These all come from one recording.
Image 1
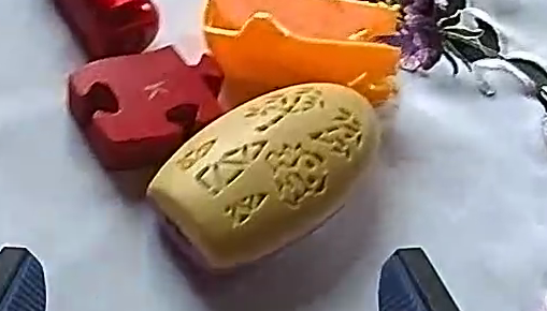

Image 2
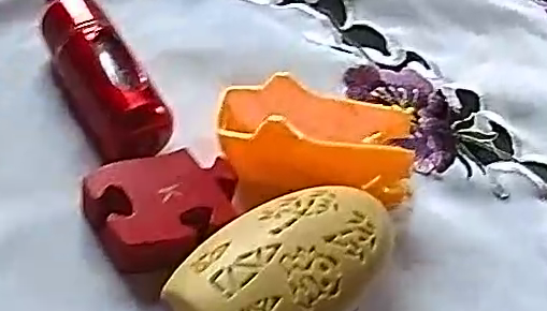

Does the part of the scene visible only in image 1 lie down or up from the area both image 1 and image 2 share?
down

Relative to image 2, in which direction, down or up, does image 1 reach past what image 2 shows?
down

